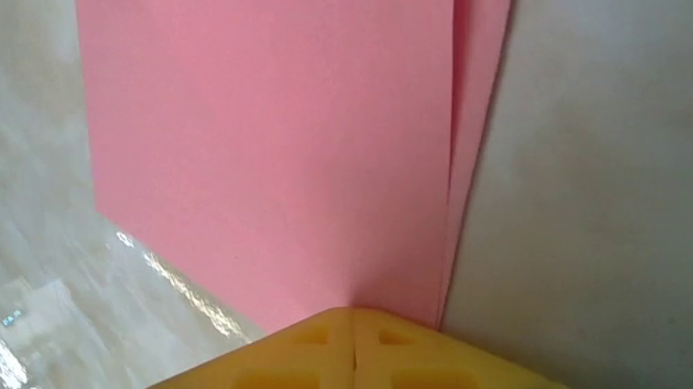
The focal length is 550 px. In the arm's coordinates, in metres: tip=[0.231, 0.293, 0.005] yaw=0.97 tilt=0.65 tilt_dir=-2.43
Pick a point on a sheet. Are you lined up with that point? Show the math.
Sheet: pixel (271, 66)
Where the gripper would land if lowered straight down: (359, 335)
Error right in the image ≈ -0.011 m
Error up in the image ≈ 0.047 m
Image right, in the arm's axes = (cos(yaw), sin(yaw)) = (cos(0.97), sin(0.97)) = (0.565, 0.825)
Image up, in the arm's axes = (-sin(yaw), cos(yaw)) = (-0.825, 0.565)
Move = error right × image right + error up × image up = -0.011 × (0.565, 0.825) + 0.047 × (-0.825, 0.565) = (-0.045, 0.017) m
Goal = tip + move = (0.231, 0.293) + (-0.045, 0.017) = (0.186, 0.310) m
Distance to move = √((-0.045)² + 0.017²) = 0.048 m
Lined up (within 0.02 m)? 0.048 ≥ 0.02, so no
